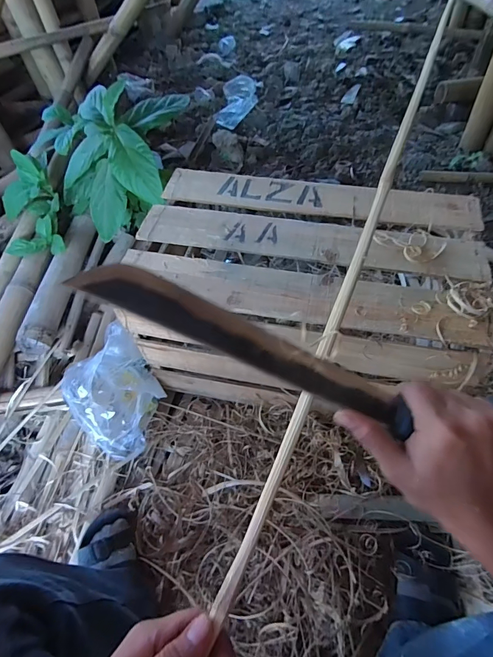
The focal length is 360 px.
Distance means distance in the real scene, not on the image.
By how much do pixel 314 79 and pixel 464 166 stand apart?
92.0cm

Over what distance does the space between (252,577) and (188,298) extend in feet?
1.846

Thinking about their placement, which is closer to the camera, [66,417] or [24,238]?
[66,417]

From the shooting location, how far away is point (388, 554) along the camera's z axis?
640 millimetres

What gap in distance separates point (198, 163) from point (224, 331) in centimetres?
129.9

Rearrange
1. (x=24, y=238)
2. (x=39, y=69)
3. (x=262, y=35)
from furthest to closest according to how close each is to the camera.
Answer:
(x=262, y=35) > (x=39, y=69) > (x=24, y=238)

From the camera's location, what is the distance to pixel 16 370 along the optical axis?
895 mm

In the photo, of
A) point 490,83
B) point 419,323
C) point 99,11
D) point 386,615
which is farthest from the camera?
point 99,11

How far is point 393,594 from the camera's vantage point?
587 millimetres

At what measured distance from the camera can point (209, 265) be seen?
59.4cm

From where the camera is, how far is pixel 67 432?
81.1 cm

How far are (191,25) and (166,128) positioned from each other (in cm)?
108.6

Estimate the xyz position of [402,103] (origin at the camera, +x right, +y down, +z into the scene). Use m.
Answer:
(0.657, -0.950, 1.503)

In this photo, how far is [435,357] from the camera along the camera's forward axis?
51.5cm

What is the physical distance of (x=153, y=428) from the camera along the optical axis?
0.799m

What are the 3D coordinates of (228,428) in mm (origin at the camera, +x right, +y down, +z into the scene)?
(-39, 217, 773)

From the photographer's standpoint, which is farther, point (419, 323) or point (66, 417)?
point (66, 417)

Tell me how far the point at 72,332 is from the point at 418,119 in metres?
1.541

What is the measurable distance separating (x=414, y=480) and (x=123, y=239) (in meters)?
1.070

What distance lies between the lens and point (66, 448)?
0.800 metres

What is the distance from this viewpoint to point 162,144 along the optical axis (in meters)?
1.529

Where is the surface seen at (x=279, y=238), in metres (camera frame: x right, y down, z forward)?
(0.056, -0.155, 0.617)

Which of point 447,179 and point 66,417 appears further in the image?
point 447,179
